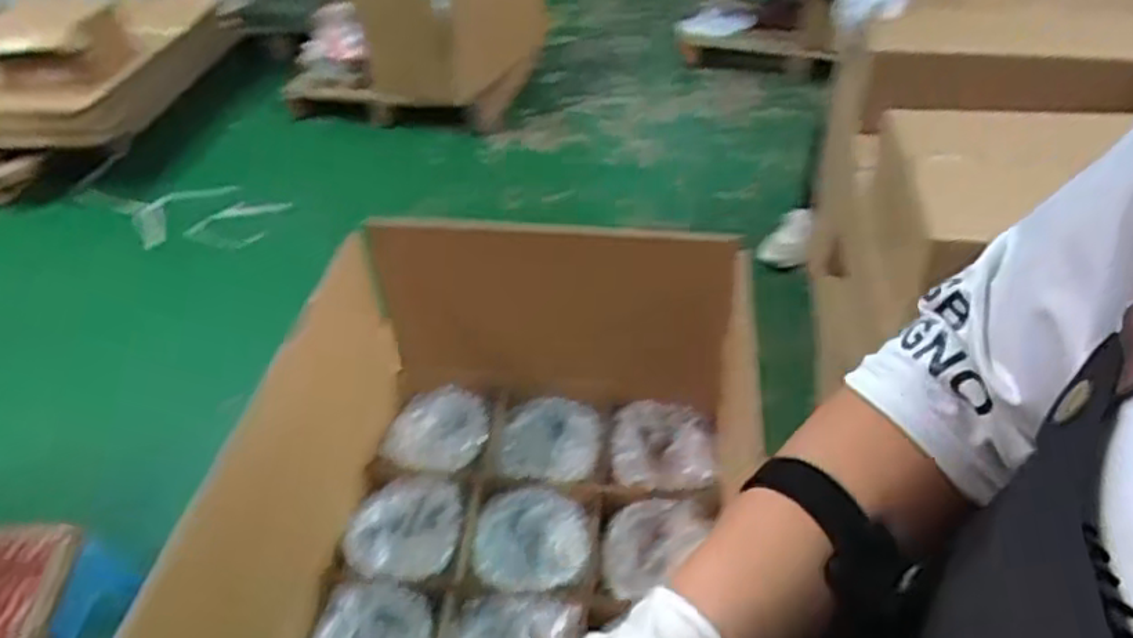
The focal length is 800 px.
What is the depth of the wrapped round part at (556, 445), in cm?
80.0
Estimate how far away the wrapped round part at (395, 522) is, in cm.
73.0
